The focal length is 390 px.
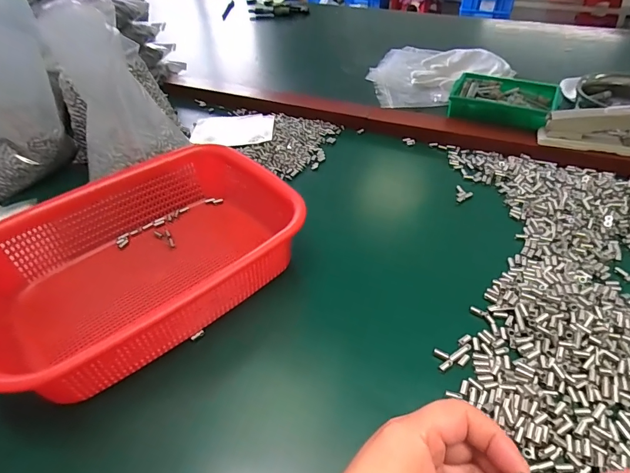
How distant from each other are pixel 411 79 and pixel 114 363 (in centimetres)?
65.3

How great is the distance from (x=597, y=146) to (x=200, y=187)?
1.648ft

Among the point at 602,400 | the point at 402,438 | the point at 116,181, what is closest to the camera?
the point at 402,438

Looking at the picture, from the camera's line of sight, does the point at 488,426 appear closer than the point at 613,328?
Yes

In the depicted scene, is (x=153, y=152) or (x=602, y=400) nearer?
(x=602, y=400)

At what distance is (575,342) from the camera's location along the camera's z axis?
1.073 feet

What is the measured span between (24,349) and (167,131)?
11.11 inches

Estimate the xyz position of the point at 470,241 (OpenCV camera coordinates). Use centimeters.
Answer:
(17.3, 0.5, 43.8)

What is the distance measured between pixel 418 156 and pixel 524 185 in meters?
0.143

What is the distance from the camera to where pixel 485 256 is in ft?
1.372

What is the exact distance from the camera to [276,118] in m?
0.632

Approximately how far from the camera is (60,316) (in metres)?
0.362

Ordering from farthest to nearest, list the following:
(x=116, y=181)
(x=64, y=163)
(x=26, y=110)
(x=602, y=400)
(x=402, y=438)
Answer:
(x=64, y=163) > (x=26, y=110) > (x=116, y=181) > (x=602, y=400) > (x=402, y=438)

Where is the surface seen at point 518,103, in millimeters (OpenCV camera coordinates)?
(290, -190, 560)

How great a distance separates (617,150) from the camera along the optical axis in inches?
19.44

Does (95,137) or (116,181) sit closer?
(116,181)

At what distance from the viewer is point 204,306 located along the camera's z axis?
334mm

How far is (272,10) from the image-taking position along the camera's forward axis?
3.445 feet

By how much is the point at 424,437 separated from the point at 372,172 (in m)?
0.381

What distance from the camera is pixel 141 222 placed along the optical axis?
0.456 m

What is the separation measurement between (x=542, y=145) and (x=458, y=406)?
432mm

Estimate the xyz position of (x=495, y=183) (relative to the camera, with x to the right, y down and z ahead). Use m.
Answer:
(0.231, -0.067, 0.502)

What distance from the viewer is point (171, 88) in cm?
69.1
